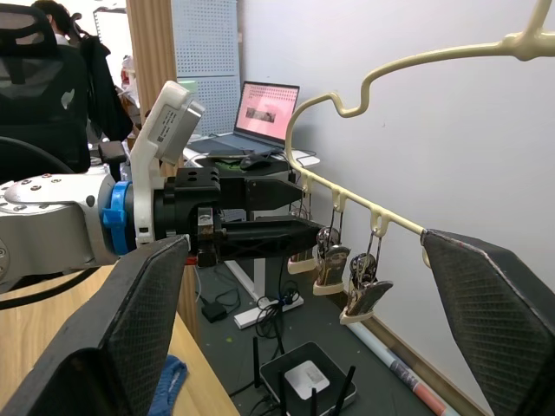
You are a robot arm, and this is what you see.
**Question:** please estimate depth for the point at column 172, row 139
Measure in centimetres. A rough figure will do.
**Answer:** 20 cm

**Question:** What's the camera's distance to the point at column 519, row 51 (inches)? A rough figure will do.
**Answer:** 5 in

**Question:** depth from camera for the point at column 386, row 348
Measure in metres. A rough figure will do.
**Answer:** 1.11 m

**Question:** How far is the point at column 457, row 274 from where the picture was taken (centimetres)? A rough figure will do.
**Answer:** 9 cm

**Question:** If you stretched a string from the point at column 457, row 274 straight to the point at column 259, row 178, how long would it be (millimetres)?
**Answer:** 181 mm

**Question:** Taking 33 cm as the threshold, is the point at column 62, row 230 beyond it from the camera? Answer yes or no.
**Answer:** no

